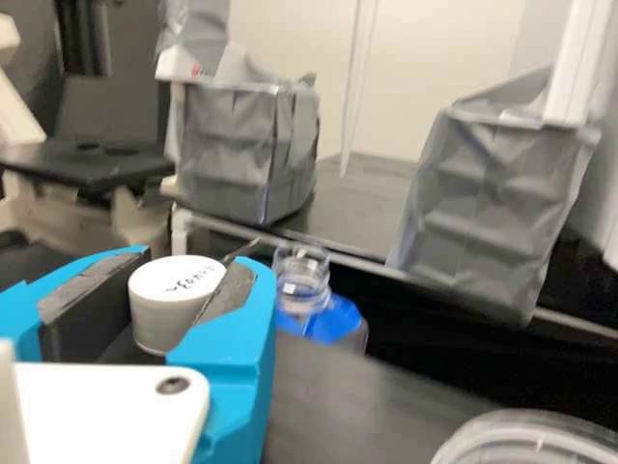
The scene depth at the surface at [366, 102] is 84.5 cm.
The range from the camera to the surface at [199, 170] is 36.3 cm.
The distance from the camera to the surface at [269, 37] is 90.8 cm.
The surface at [199, 170] and the surface at [178, 134] sit about 3.8 cm from each other.
The distance of the surface at [269, 37] from the surface at [468, 443] is about 91.5 cm.
Measured from the camera, the surface at [178, 134] is 36.9 cm away.
